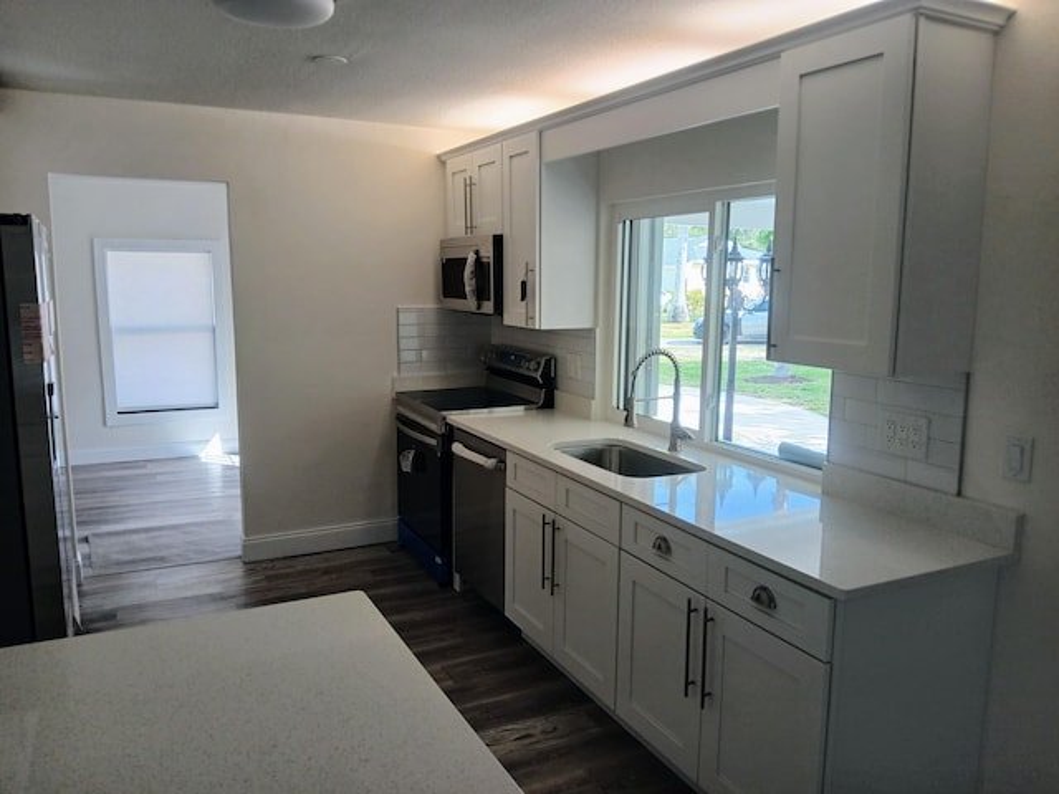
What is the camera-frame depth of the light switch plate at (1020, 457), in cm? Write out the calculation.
Edges: (1020, 436), (1017, 482)
True size across the view ≈ 11.7 cm
Size in pixels = √((1020 − 1017)² + (482 − 436)²) = 46 px
Focal length ≈ 800 px
Distance from the camera = focal length × true size / size in pixels = 800 × 11.7 / 46 = 203.5 cm
